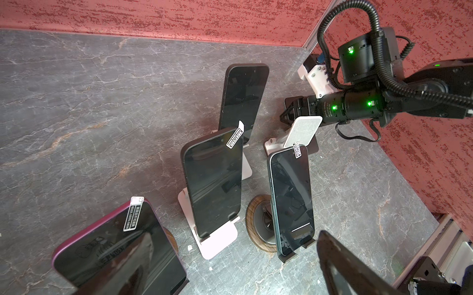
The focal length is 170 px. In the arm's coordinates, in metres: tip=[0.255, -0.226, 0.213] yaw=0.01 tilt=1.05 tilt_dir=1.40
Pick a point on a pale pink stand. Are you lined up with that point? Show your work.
Pale pink stand: at (220, 243)
Spot straight below the gripper: (194, 252)
Error right in the image ≈ 0.040 m
Error up in the image ≈ 0.013 m
Image right, in the arm's axes = (cos(yaw), sin(yaw)) = (cos(0.01), sin(0.01)) = (1.000, 0.010)
Image up, in the arm's axes = (-sin(yaw), cos(yaw)) = (-0.010, 1.000)
Move = error right × image right + error up × image up = 0.040 × (1.000, 0.010) + 0.013 × (-0.010, 1.000) = (0.040, 0.013) m
New position = tip + move = (0.255, -0.226) + (0.040, 0.013) = (0.295, -0.213) m
Distance to move = √(0.040² + 0.013²) = 0.042 m
Lined up (within 0.02 m)? 0.042 ≥ 0.02, so no
